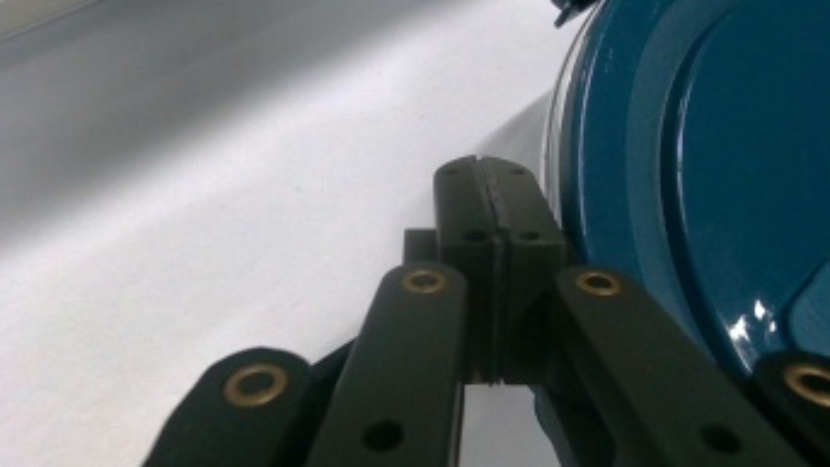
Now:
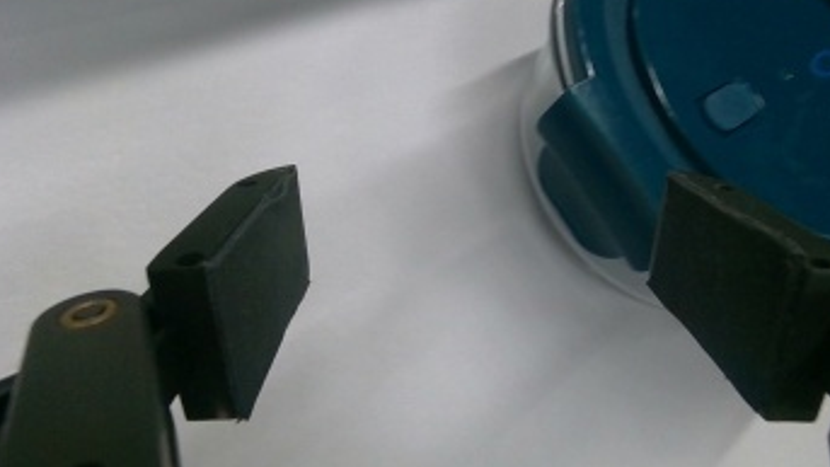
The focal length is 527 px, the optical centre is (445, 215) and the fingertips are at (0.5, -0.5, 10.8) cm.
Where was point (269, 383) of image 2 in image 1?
out of view
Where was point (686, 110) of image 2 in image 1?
[762, 347]
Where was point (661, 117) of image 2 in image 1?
[727, 372]
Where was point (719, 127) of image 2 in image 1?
[816, 354]
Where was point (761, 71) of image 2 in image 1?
out of view
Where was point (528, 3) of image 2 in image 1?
[521, 32]
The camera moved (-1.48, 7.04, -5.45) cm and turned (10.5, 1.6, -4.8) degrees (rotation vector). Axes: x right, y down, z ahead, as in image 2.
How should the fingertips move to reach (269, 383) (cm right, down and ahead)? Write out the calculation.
Same point in image 1: out of view, so can't triangulate
Depth by eye ≈ 14.3 cm
Right of the camera = (x − centre x) × depth ÷ focal length = (269 − 445) × 14.3 ÷ 527 = -4.8 cm
Down from the camera = (y − centre y) × depth ÷ focal length = (383 − 215) × 14.3 ÷ 527 = 4.6 cm
Offset = (right, down, depth) − fingertips = (-4.8, 4.6, 14.3) − (0.5, -0.5, 10.8) = (-5.3, 5.1, 3.5) cm
Would the fingertips close on that exact spot? no
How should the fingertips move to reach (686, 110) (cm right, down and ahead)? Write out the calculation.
Same point in image 1: (762, 347)
Lens distortion: small
Corrected for the turn = (762, 347) rotated by (-10.5, -1.6, 4.8) degrees = (747, 480)
Disparity in y = 480 − 110 = 370 px
Pixels from centre = 480 − 215 = 265 px
Depth = (focal length × move down − pixels from centre × move ahead) ÷ disparity = (527 × 7.04 − 265 × (-5.45)) ÷ 370 = (3710.08 − (-1444.25)) ÷ 370 = 5154.33 ÷ 370 = 13.9 cm
Right of the camera = (x − centre x) × depth ÷ focal length = (686 − 445) × 13.9 ÷ 527 = 6.4 cm
Down from the camera = (y − centre y) × depth ÷ focal length = (110 − 215) × 13.9 ÷ 527 = -2.8 cm
Offset = (right, down, depth) − fingertips = (6.4, -2.8, 13.9) − (0.5, -0.5, 10.8) = (5.9, -2.3, 3.1) cm
Would the fingertips close on that exact spot? no
